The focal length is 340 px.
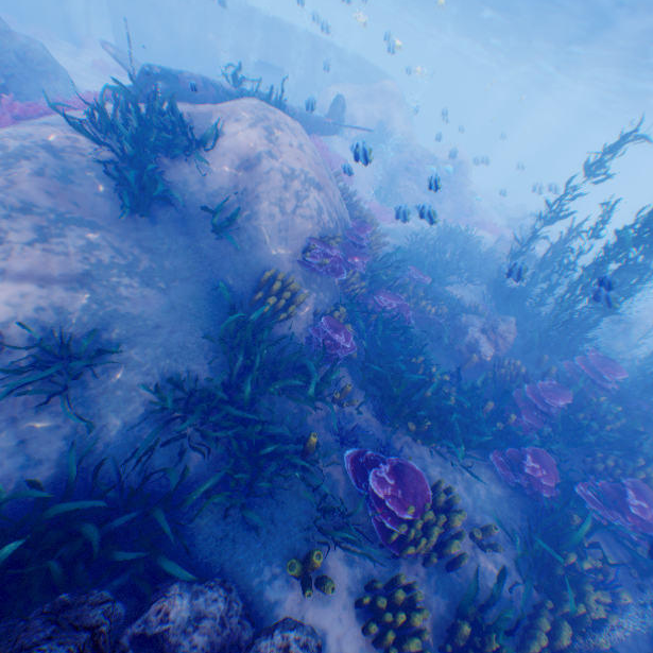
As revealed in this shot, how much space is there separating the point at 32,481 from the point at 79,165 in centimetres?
592

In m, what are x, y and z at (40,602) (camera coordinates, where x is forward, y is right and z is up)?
(3.57, -2.98, -2.89)

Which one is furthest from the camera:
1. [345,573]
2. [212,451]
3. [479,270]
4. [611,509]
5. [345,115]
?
[345,115]

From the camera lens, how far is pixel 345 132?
25.0 m

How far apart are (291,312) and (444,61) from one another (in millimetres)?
71077

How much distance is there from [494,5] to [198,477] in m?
35.1

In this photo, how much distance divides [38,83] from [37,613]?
59.5ft

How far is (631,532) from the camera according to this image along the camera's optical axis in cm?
636

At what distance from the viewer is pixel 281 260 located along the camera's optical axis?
27.8 feet

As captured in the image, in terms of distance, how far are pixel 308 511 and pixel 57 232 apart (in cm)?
632

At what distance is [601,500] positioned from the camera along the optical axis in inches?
273

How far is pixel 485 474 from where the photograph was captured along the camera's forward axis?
728cm

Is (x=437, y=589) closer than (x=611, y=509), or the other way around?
(x=437, y=589)

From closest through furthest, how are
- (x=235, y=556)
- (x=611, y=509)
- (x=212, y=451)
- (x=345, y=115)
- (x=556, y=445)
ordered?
(x=235, y=556) → (x=212, y=451) → (x=611, y=509) → (x=556, y=445) → (x=345, y=115)

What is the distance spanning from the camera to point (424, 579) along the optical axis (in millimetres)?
5180

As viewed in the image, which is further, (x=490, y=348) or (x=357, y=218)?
(x=357, y=218)

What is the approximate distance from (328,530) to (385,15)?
6072 centimetres

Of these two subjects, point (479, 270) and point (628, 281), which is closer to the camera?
point (628, 281)

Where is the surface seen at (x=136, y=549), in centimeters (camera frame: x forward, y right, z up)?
(426, -237, -279)

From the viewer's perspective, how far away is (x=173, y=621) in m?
3.55

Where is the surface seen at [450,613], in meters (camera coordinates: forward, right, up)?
(4.95, 1.84, -4.23)

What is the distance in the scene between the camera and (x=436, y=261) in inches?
575

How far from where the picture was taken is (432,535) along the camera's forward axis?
5079mm
